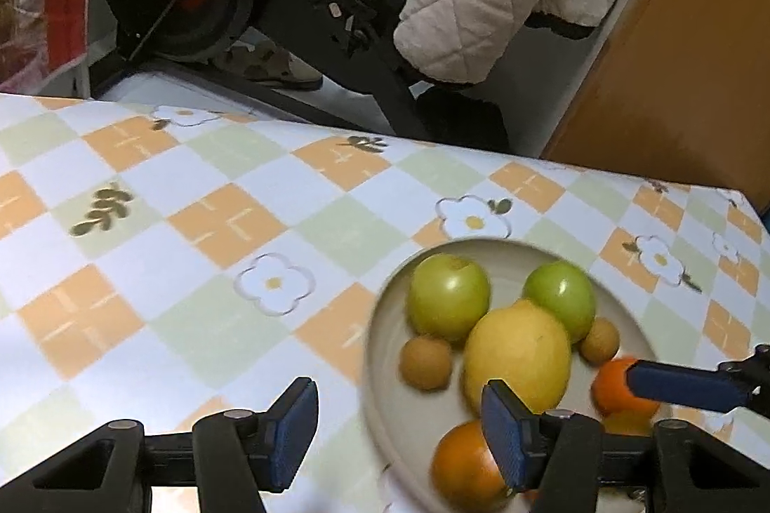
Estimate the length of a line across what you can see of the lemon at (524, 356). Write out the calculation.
Physical size ≈ 5.3 cm
Opposite edges: (465, 356), (571, 356)
Size in pixels = 571 - 465 = 106 px
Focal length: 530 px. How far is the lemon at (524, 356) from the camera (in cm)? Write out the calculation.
Depth = focal length · physical size / size in pixels = 530 · 5.3 / 106 = 26.5 cm
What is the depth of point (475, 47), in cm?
71.0
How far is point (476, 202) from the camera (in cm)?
39.9
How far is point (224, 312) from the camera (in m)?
0.278
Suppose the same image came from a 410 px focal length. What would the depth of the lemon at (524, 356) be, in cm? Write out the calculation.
Depth = focal length · physical size / size in pixels = 410 · 5.3 / 106 = 20.5 cm
